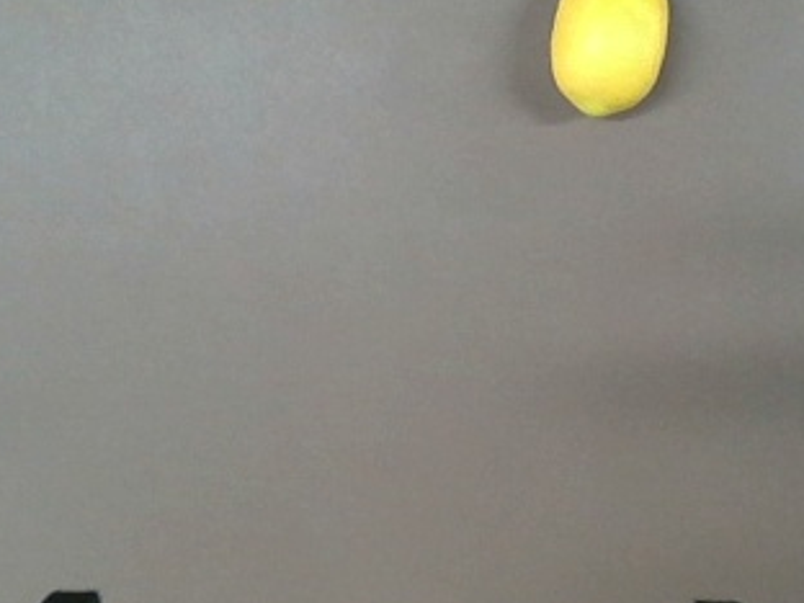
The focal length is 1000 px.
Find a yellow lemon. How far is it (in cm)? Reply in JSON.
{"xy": [612, 27], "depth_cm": 52.1}
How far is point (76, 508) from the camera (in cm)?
62.3
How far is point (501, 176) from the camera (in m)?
0.588
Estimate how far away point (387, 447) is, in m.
0.611
